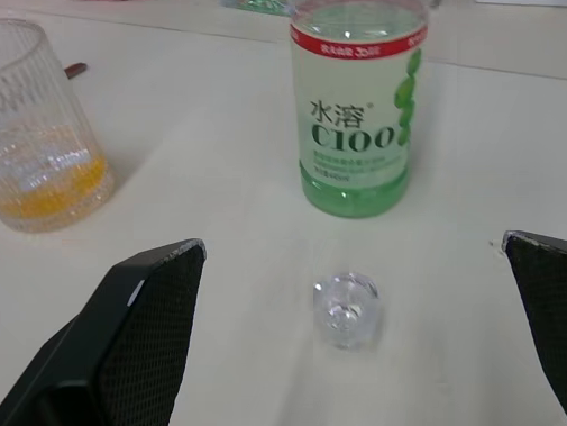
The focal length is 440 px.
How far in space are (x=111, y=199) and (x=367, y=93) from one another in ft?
0.57

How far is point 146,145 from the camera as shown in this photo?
1.034ft

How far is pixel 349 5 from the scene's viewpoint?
17.3 cm

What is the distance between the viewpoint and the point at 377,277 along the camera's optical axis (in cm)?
22.0

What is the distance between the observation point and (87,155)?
0.26 m

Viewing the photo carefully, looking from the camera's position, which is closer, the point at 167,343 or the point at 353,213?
the point at 167,343

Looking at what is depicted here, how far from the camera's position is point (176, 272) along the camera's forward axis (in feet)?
0.28

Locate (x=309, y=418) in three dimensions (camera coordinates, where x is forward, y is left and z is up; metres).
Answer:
(0.176, -0.011, -0.083)

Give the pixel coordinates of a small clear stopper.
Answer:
[347, 309]

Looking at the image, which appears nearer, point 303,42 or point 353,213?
point 303,42

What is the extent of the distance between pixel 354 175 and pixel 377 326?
0.08m

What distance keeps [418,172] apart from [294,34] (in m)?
0.12

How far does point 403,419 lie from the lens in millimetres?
171

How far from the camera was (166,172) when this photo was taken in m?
0.29

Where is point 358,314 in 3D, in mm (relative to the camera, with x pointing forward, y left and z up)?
(200, -35, -46)

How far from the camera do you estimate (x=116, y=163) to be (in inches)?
11.96

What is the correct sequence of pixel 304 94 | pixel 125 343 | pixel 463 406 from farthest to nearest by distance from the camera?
pixel 304 94 > pixel 463 406 > pixel 125 343

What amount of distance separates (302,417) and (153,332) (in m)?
0.12
